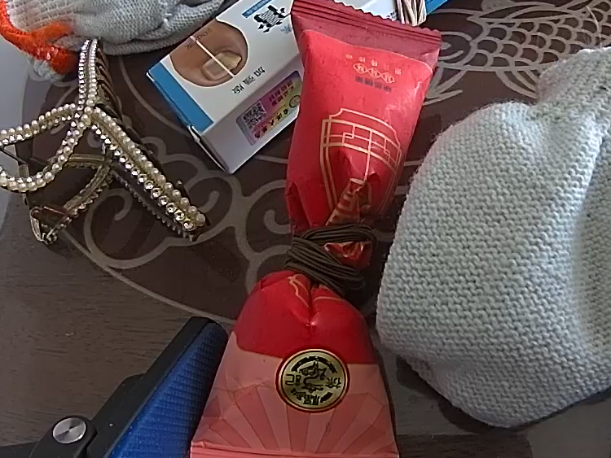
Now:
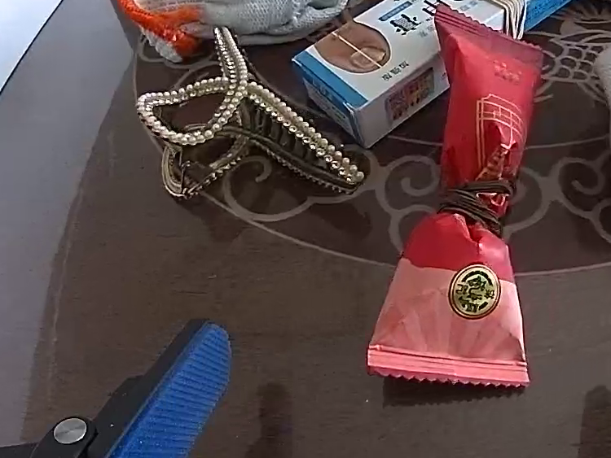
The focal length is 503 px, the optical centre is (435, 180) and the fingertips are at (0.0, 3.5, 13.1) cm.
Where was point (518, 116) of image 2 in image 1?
[383, 135]
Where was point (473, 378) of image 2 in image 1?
out of view
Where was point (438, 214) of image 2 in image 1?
[274, 275]
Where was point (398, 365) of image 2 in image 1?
out of view
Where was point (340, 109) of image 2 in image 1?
[190, 132]
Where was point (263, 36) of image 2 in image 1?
[139, 43]
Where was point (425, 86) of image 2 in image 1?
[292, 94]
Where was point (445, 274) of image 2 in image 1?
[269, 362]
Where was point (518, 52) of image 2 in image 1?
[401, 43]
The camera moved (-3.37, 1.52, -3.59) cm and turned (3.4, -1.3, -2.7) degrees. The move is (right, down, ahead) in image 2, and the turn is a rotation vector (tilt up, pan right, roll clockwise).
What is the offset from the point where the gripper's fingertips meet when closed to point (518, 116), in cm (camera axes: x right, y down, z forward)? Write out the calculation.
Match in image 1: (383, 135)
Lens distortion: small
Without the rotation = (383, 135) rotated by (-3.4, 1.3, 2.7) degrees = (396, 163)
Shift in x = 396 - 518 = -122 px
Pixels from centre = 396 - 435 = -39 px
Depth = (focal length * move right - pixels from centre * move ahead) / shift = (503 * (-3.37) - (-39) * (-3.59)) / (-122) = (-1695.11 - 140.01) / (-122) = -1835.12 / (-122) = 15.0 cm
Right of the camera = (x - centre x) * depth / focal length = (518 - 435) * 15.0 / 503 = 2.5 cm
Down from the camera = (y - centre y) * depth / focal length = (116 - 180) * 15.0 / 503 = -1.9 cm
From the fingertips = (right, down, depth) - fingertips = (2.5, -1.9, 15.0) - (0.0, 3.5, 13.1) = (2.5, -5.4, 1.9) cm
Between the fingers? no
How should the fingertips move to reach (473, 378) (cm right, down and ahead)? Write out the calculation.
Match in image 1: out of view, so can't triangulate
Depth ≈ 12.1 cm
Right of the camera ≈ 1.0 cm
Down from the camera ≈ 5.1 cm
From the fingertips = (right, down, depth) - fingertips = (1.0, 5.1, 12.1) - (0.0, 3.5, 13.1) = (1.0, 1.6, -1.0) cm
Between the fingers? maybe
